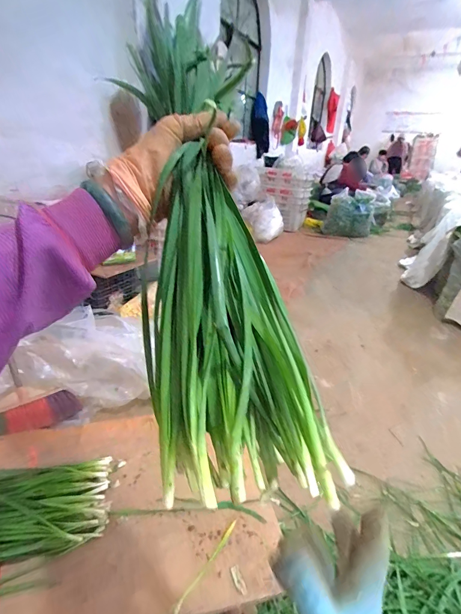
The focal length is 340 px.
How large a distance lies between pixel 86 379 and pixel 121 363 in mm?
137

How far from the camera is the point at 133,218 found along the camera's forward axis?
30.1 cm

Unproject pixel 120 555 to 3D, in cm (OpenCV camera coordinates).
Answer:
(-16.8, 37.8, 51.2)

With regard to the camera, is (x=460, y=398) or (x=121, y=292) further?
(x=121, y=292)

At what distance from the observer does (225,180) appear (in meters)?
0.32

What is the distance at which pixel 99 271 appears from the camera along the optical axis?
68.84 inches

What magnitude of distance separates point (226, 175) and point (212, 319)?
0.15 metres

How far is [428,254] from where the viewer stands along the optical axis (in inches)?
90.13

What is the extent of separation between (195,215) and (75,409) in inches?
45.27

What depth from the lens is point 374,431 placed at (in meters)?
1.29

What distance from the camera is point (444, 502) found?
0.98 meters

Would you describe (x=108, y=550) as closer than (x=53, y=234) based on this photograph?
No

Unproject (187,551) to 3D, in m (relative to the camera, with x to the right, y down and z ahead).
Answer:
(-0.066, 0.377, 0.521)

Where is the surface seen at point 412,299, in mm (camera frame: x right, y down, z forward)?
(1231, -52, 2323)

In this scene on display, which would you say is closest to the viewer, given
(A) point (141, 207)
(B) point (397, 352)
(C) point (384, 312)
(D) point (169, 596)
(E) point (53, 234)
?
(E) point (53, 234)

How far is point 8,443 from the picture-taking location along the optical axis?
678mm

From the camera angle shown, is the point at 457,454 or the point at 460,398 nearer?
the point at 457,454

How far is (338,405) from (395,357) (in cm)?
51.9

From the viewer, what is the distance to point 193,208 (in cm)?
27.7

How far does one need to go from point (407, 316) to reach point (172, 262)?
7.044 ft

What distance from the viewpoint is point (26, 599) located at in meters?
0.45

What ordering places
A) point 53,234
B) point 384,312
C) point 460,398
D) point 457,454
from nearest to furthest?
point 53,234, point 457,454, point 460,398, point 384,312

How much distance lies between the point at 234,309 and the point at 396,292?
2454 mm
